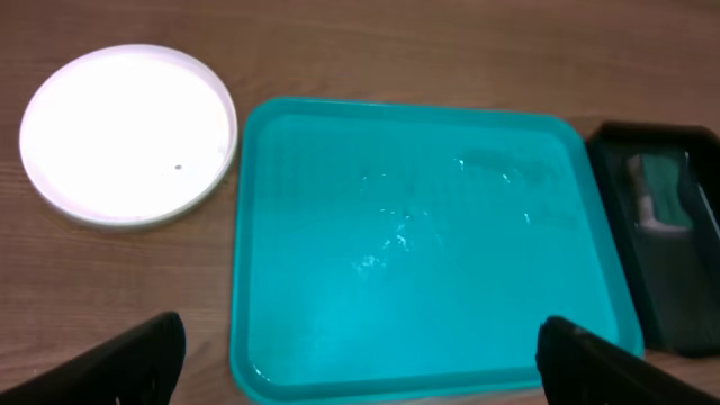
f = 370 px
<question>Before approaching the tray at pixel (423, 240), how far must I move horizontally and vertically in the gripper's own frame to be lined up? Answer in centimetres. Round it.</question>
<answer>6 centimetres right and 13 centimetres down</answer>
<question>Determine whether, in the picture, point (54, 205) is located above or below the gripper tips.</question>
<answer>above</answer>
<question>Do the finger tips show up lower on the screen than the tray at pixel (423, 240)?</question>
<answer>yes</answer>
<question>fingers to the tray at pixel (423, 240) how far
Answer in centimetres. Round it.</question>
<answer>roughly 30 centimetres</answer>
